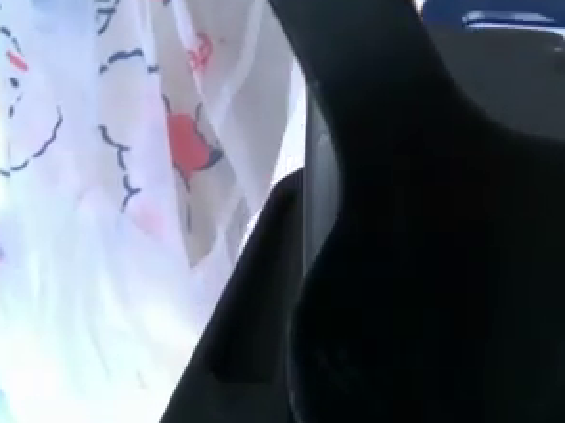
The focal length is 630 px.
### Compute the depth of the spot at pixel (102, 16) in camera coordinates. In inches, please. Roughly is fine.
Estimated at 13 inches.

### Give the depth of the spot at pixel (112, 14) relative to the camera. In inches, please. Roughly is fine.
It's about 13 inches away.

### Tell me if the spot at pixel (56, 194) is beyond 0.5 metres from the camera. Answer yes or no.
No

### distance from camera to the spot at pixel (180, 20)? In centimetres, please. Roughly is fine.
Close to 35 centimetres.

